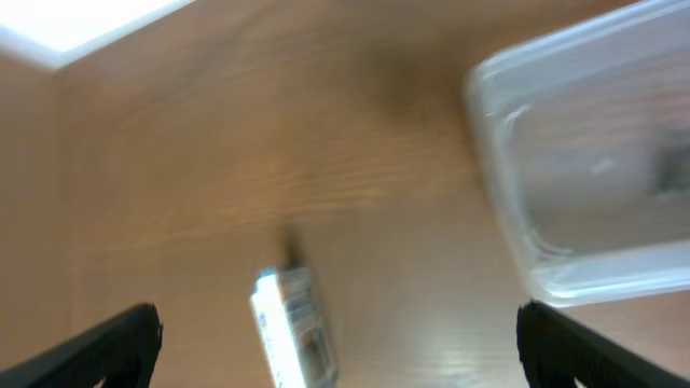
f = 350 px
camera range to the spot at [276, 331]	32.3 cm.
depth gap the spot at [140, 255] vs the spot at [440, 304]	13.2 cm.
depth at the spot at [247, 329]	42.0 cm.
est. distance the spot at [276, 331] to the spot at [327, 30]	34.5 cm.
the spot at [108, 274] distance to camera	50.1 cm.
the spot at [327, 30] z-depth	42.6 cm.
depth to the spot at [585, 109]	32.7 cm.
